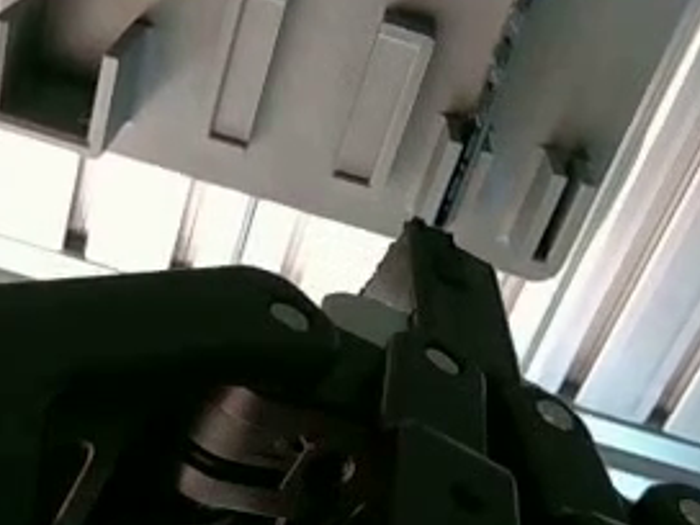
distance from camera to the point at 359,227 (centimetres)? 36.8 centimetres
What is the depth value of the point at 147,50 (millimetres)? 342 millimetres
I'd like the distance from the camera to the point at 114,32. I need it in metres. 0.340 metres
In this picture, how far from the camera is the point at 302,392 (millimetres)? 114 millimetres
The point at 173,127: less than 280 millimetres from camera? no
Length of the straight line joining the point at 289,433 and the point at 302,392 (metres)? 0.005 metres
